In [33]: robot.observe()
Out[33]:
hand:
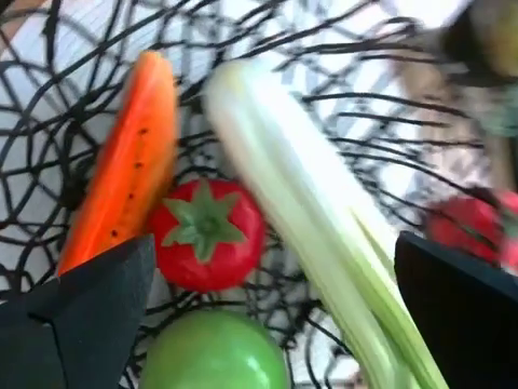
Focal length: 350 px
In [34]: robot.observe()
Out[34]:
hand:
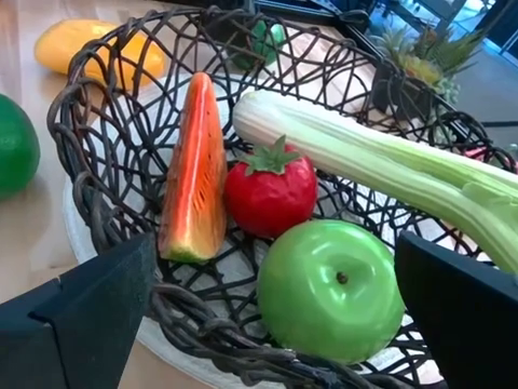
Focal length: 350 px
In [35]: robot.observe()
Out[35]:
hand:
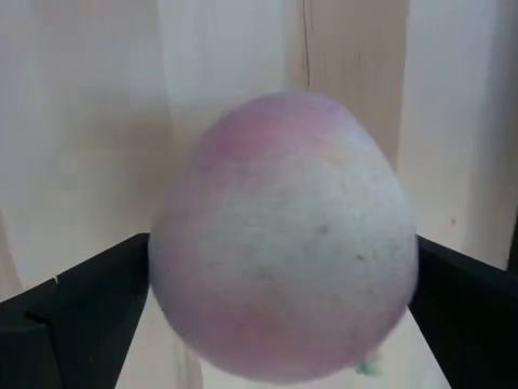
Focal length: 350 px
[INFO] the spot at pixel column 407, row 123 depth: 15.4 centimeters
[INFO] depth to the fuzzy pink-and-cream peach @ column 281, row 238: 7.6 centimeters
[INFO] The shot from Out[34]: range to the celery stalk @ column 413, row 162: 22.4 centimeters
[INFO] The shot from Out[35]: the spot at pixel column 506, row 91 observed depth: 15.2 centimeters
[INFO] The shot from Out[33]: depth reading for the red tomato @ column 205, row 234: 18.5 centimeters
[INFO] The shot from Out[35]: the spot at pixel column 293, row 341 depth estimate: 7.9 centimeters
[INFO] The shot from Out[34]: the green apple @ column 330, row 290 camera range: 18.2 centimeters
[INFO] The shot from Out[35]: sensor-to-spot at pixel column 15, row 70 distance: 13.4 centimeters
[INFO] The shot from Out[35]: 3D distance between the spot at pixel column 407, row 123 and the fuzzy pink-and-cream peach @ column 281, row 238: 10.7 centimeters
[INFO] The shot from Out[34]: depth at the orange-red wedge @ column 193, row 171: 21.2 centimeters
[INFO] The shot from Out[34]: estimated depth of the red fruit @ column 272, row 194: 23.0 centimeters
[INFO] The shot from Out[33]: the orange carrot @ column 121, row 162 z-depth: 16.9 centimeters
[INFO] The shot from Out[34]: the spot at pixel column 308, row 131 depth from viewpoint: 25.3 centimeters
